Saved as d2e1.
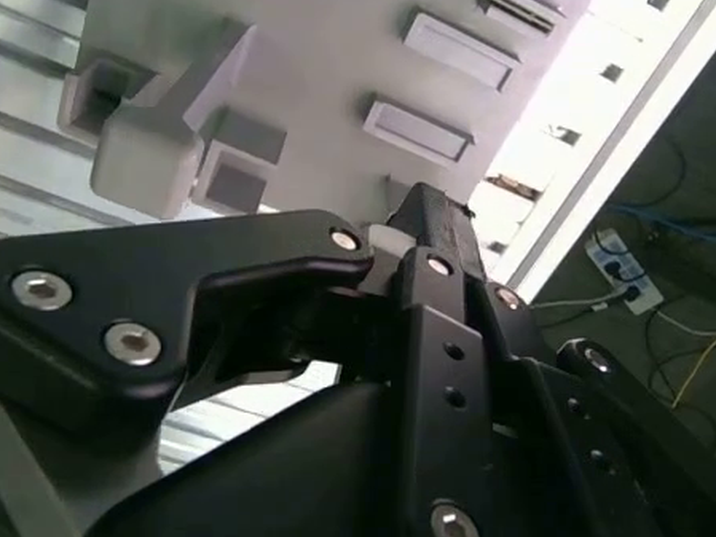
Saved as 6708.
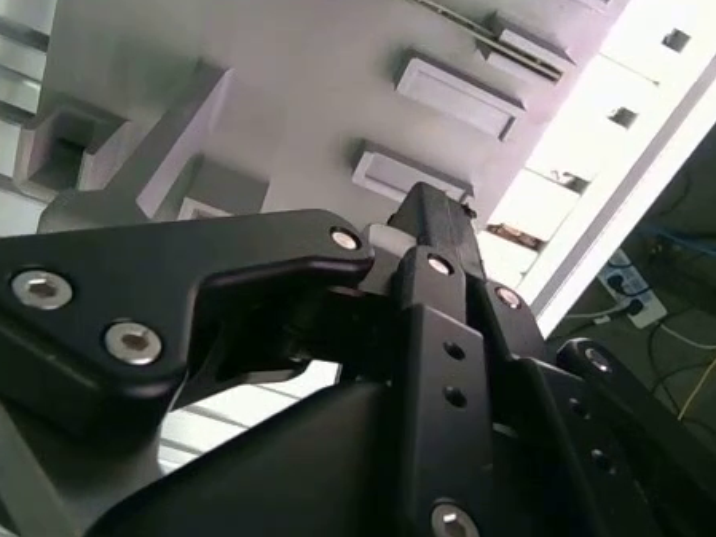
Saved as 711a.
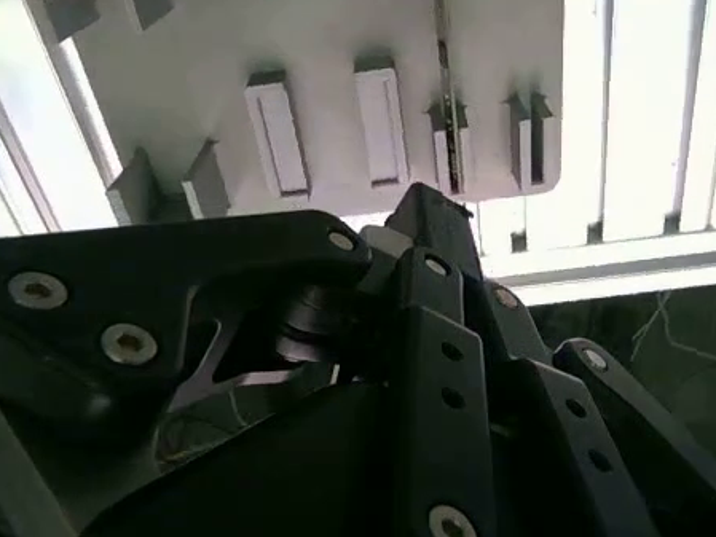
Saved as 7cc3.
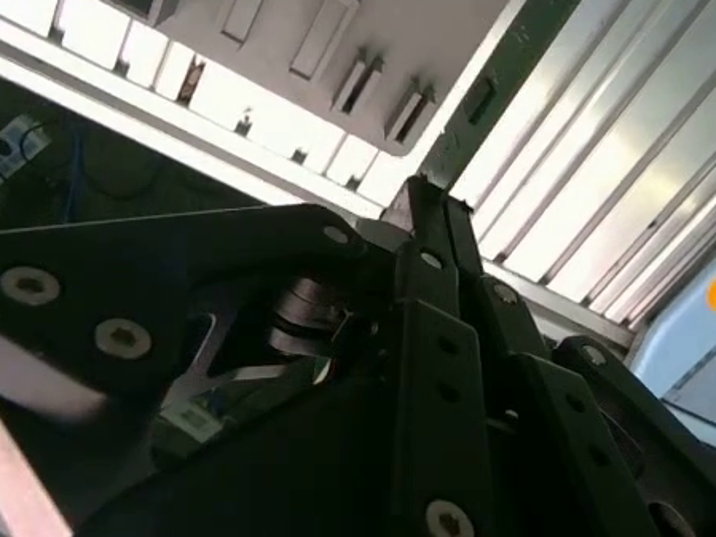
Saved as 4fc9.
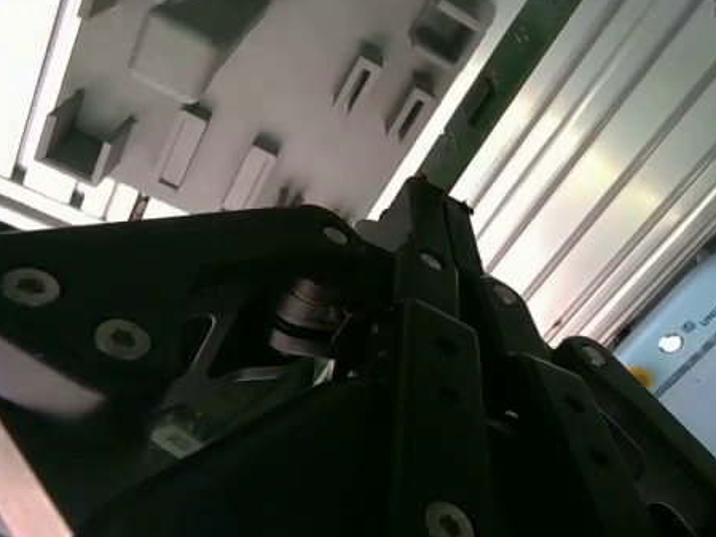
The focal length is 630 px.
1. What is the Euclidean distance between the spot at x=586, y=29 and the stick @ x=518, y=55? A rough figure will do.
9 inches.
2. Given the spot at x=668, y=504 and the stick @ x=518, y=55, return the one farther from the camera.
The stick @ x=518, y=55.
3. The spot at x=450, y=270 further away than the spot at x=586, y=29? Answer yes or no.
No.
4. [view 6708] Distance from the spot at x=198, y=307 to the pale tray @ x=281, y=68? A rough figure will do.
8 inches.
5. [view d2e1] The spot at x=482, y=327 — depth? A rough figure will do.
5 inches.
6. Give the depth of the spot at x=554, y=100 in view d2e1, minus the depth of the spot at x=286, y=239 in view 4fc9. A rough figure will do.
9 inches.
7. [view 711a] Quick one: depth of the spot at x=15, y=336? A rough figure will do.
3 inches.
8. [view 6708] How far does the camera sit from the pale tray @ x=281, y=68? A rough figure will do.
11 inches.
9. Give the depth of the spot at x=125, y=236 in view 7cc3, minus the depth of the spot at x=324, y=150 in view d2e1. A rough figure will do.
-10 inches.
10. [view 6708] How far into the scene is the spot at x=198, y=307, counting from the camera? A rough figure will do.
4 inches.
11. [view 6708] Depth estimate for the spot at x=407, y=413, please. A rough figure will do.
3 inches.
